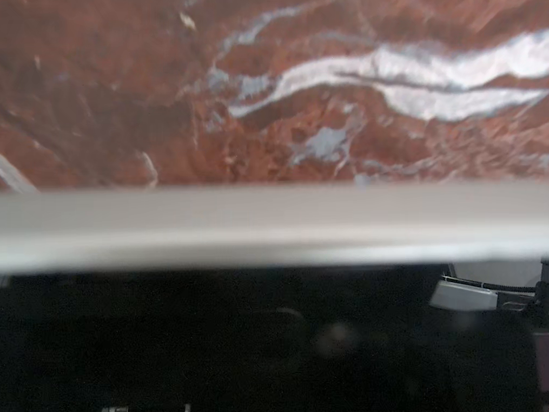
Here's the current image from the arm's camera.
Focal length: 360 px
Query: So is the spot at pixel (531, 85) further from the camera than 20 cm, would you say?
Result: No
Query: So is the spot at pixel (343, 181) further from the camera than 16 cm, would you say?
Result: No
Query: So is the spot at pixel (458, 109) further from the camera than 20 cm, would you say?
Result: No
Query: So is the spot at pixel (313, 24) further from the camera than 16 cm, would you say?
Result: No
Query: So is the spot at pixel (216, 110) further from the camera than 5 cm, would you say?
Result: Yes
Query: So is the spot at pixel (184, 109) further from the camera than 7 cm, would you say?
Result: Yes
